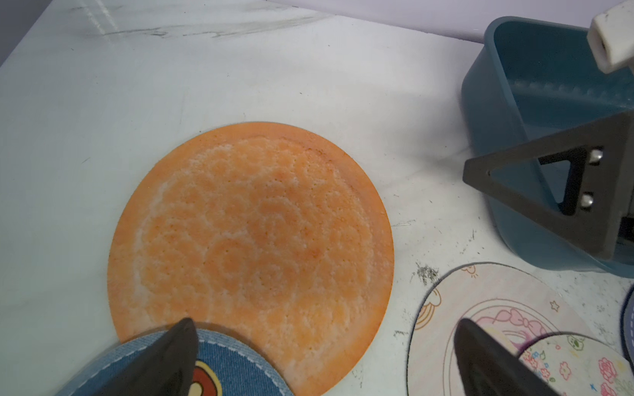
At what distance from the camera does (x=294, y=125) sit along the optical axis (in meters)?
0.258

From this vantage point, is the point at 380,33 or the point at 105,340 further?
the point at 380,33

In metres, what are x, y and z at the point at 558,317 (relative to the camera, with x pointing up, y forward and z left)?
(-0.097, 0.215, -0.212)

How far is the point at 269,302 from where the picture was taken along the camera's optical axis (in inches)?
7.49

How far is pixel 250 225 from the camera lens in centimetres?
20.9

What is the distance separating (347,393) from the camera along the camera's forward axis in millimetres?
180

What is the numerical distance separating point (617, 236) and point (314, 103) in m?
0.244

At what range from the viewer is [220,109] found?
0.254 m

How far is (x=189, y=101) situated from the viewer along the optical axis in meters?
0.253

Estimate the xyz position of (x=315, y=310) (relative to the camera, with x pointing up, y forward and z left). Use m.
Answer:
(-0.077, 0.191, 0.001)

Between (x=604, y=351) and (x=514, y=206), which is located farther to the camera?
(x=604, y=351)

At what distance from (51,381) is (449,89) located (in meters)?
0.422

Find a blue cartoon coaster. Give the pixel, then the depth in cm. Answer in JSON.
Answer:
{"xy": [226, 382], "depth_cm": 16.8}

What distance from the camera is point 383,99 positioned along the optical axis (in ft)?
0.939

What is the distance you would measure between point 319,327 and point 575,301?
23.8 cm

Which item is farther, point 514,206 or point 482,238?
point 482,238

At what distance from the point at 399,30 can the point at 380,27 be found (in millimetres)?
27

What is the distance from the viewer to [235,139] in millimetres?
236
